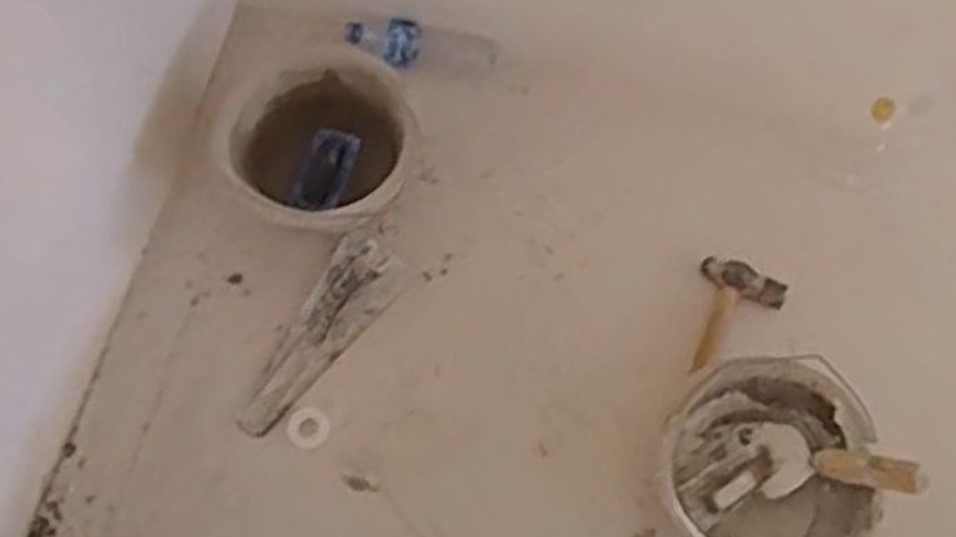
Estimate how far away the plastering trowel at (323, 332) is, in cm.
143.6
